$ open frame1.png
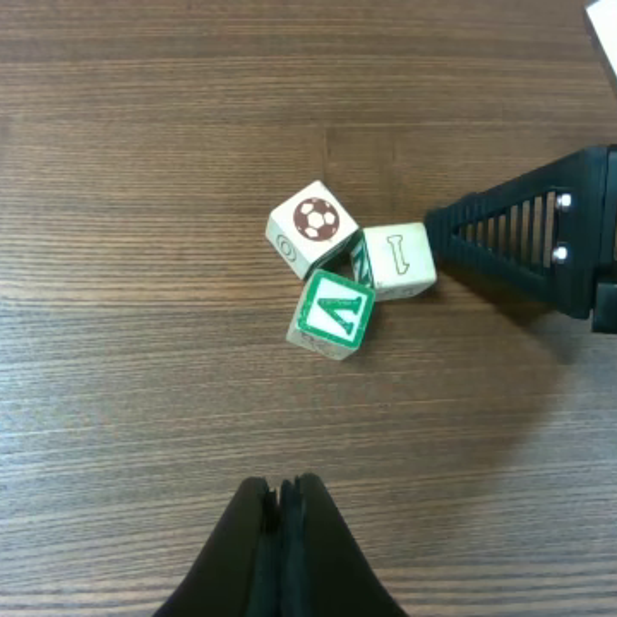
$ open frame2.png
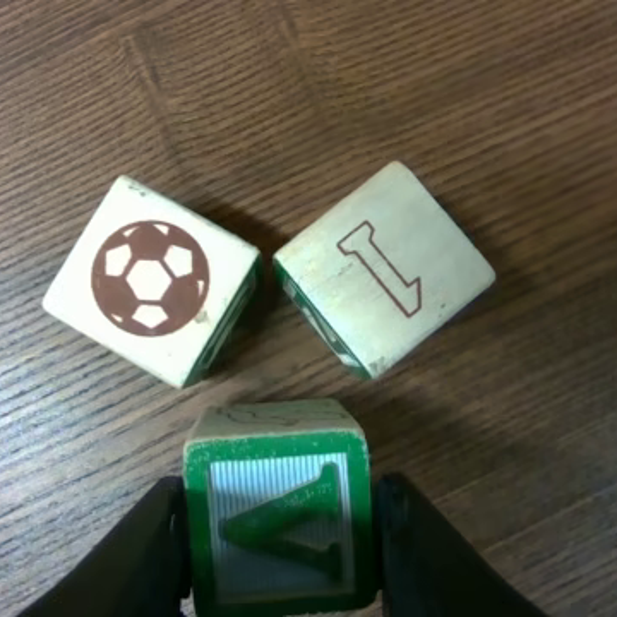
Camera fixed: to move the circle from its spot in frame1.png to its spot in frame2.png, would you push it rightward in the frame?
no

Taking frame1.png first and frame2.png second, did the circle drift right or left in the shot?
left

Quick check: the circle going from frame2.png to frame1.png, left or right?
right

